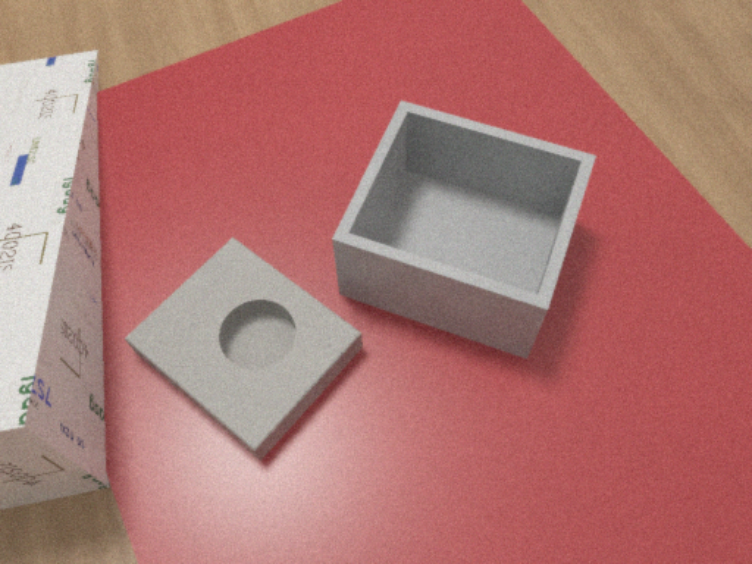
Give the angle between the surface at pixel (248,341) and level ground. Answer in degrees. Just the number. 0
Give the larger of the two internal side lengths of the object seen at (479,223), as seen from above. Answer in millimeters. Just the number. 62
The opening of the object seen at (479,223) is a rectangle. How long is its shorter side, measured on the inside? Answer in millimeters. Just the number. 54
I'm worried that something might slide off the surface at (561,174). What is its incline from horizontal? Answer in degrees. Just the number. 90
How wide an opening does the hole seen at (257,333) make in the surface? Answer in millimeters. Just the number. 26
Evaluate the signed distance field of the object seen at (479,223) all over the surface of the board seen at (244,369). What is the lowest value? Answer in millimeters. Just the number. 11
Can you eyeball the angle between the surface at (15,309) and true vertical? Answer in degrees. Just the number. 73
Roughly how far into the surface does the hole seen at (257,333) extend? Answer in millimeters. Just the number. 10
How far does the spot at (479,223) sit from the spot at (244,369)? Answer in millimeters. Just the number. 102
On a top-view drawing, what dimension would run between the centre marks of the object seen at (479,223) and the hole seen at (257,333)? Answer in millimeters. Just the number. 79
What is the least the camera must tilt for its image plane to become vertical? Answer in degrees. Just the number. 61
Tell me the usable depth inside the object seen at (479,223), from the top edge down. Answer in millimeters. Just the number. 34
